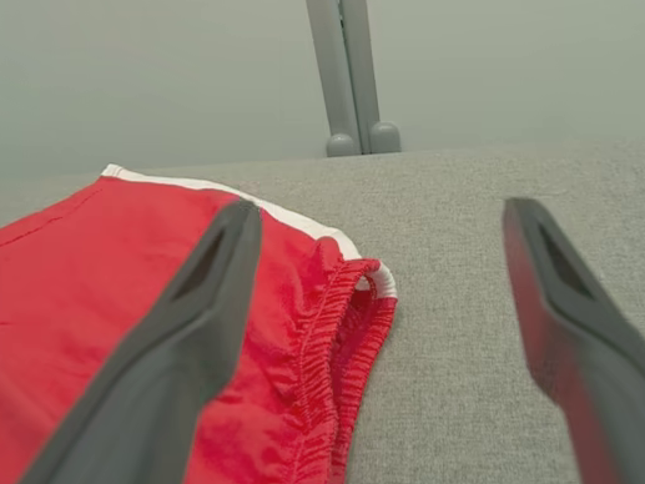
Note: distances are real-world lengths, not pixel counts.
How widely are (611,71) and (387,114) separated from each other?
27.8 centimetres

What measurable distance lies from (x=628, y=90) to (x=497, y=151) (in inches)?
15.34

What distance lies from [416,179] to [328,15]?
36.1 cm

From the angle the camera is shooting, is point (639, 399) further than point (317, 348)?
No

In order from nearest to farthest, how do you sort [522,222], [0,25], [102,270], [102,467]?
[102,467]
[522,222]
[102,270]
[0,25]

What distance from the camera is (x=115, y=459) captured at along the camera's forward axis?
0.219ft

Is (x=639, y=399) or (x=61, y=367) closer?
(x=639, y=399)

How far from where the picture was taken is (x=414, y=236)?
0.358 m

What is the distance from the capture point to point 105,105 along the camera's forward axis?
0.799 meters

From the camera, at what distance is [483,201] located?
38.0 centimetres

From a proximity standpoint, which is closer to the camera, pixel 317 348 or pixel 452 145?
pixel 317 348

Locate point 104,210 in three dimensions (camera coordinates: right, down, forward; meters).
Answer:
(-0.150, -0.023, 0.434)

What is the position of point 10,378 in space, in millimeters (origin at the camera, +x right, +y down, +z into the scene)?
(-140, 61, 293)

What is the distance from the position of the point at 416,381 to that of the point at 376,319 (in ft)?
0.115

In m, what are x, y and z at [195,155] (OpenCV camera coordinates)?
(-0.168, -0.116, 0.823)

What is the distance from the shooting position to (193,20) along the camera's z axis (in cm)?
71.9

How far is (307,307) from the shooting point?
0.926 feet

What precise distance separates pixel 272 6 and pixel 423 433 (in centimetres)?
57.5

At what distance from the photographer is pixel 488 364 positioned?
273mm

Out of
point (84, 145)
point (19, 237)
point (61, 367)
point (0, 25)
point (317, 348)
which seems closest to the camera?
point (317, 348)

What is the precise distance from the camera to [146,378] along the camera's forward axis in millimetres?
75

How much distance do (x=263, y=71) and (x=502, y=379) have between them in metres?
0.569

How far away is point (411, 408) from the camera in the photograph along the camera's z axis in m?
0.262
